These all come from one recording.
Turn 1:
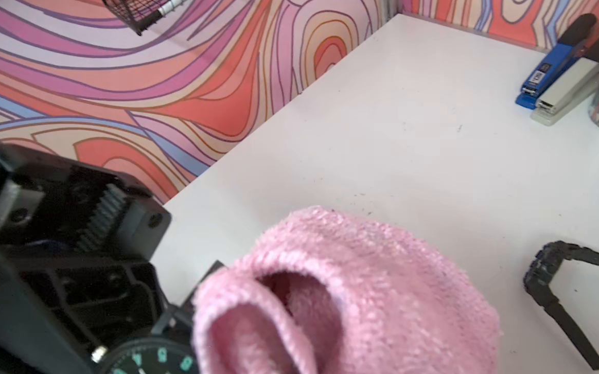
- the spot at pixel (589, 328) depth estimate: 33.7cm
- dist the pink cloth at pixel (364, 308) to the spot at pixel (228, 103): 67.0cm
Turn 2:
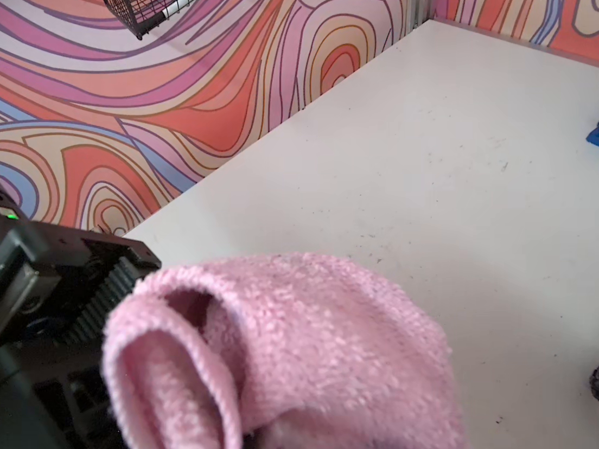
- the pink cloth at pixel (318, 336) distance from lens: 8.5cm
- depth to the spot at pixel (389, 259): 47.2cm
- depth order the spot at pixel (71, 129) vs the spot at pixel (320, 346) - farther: the spot at pixel (71, 129)
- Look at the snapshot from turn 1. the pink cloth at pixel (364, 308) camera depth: 7.7cm
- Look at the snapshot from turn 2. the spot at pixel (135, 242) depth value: 13.9cm
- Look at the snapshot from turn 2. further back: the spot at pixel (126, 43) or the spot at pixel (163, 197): the spot at pixel (163, 197)
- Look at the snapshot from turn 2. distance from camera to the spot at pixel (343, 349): 8.8cm
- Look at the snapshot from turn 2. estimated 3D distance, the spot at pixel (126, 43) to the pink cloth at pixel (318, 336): 54.2cm
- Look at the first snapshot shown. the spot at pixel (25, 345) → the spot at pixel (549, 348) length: 42.5cm
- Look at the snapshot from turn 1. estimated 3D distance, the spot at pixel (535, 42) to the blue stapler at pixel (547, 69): 15.6cm
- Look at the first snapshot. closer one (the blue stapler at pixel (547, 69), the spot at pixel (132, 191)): the spot at pixel (132, 191)
